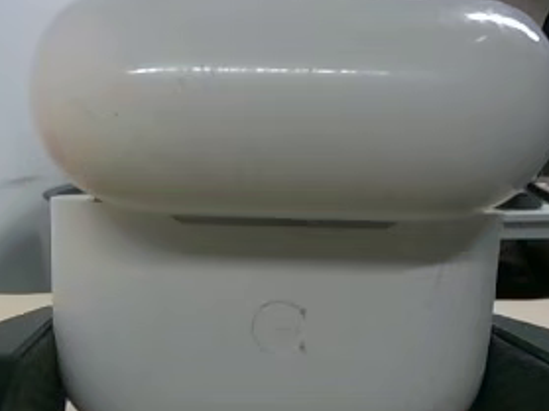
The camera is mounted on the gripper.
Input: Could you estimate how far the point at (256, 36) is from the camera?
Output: 7.4 centimeters
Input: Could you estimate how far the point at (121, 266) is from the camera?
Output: 8.4 centimeters
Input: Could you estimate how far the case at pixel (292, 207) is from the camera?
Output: 7.8 centimeters
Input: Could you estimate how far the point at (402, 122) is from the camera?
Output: 7.3 centimeters
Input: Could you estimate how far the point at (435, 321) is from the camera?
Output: 8.5 centimeters
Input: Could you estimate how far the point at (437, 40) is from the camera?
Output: 7.5 centimeters
